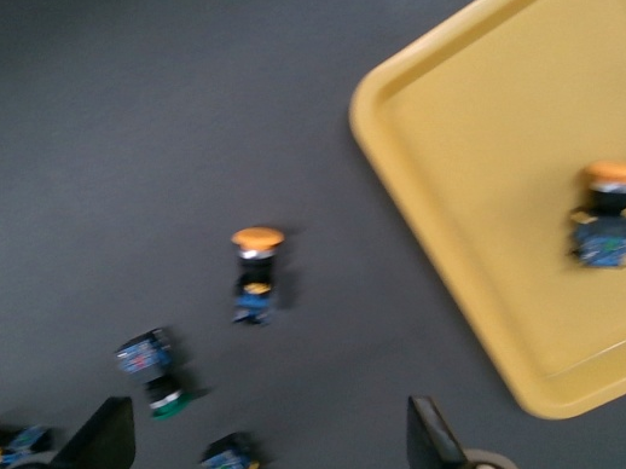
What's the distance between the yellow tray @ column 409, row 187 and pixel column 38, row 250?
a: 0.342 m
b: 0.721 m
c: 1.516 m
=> a
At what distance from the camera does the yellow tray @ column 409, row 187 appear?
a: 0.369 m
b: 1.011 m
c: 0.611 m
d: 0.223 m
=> a
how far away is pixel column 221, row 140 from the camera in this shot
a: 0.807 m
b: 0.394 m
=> b
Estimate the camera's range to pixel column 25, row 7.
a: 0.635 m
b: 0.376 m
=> b
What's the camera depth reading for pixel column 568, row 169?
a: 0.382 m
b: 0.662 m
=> a
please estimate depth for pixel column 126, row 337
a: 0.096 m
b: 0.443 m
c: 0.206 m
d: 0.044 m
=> b
